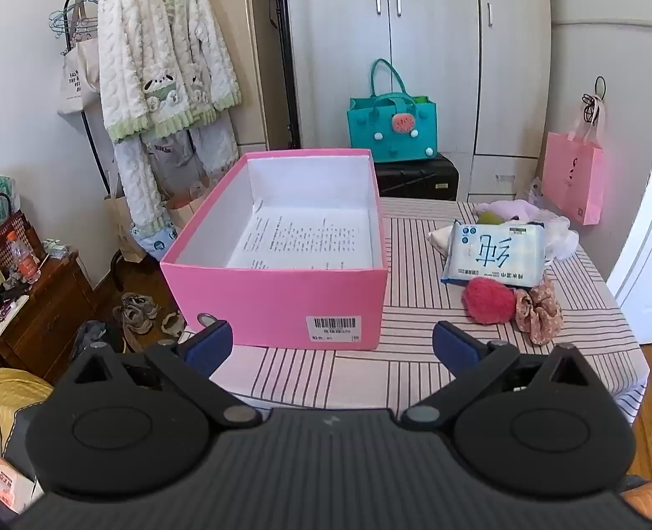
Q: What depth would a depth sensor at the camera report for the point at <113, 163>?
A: 45.6in
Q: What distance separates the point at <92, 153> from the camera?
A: 42.6in
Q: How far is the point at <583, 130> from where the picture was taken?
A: 28.2in
